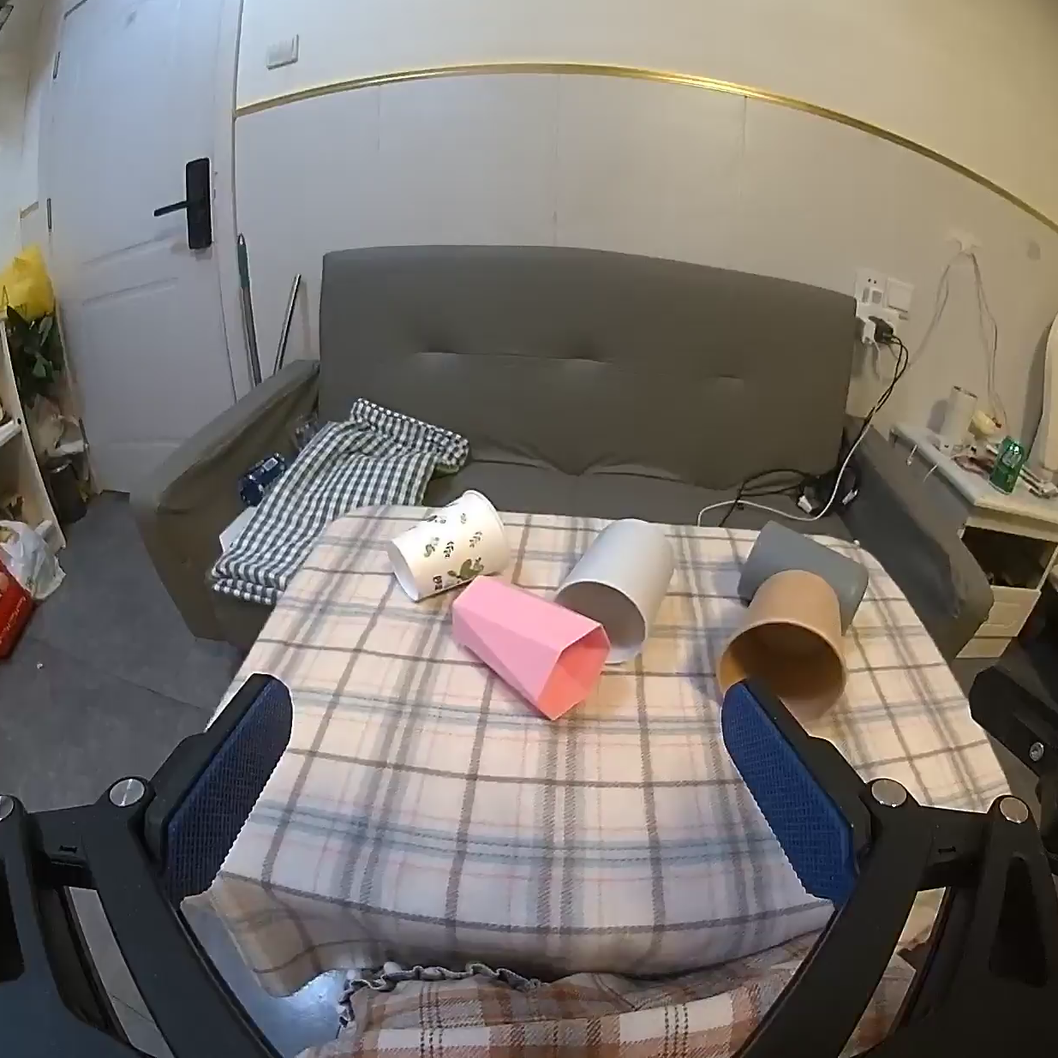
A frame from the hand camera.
Prompt: The white cup at pixel (460, 541) is the destination. Which way should the brown cup at pixel (788, 642) be pushed: left or right?
Response: left

Prompt: Given the location of the pink angular cup at pixel (546, 649), what camera-frame translation (left/right, up/down, forward/back) would bring the white cup at pixel (460, 541) to it? Measure in centimetres. Count right and up and forward as positive.
Response: [+5.8, -6.1, -10.4]

Prompt: From this view, does the pink angular cup at pixel (546, 649) appear wider than 4.1 centimetres? True or false?
Response: True.

